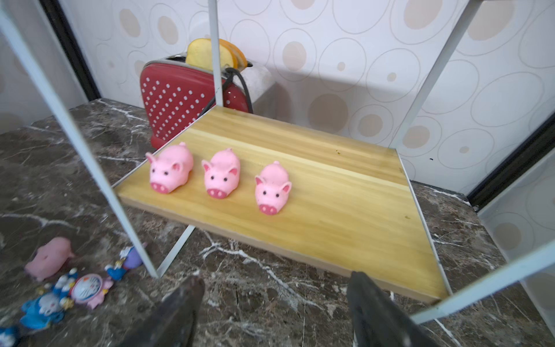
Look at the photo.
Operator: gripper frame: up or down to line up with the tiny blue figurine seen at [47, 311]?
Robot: It's down.
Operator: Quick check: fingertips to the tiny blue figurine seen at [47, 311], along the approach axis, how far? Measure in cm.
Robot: 6.4 centimeters ahead.
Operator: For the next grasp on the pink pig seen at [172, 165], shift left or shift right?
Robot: Confirmed: left.
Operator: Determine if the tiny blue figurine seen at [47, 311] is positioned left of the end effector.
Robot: Yes
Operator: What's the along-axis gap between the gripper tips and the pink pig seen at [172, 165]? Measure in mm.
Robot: Around 91 millimeters forward.
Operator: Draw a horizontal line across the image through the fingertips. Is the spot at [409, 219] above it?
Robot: Yes.
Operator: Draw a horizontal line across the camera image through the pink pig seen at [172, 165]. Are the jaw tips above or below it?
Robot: In the camera image, the jaw tips are below the pink pig seen at [172, 165].
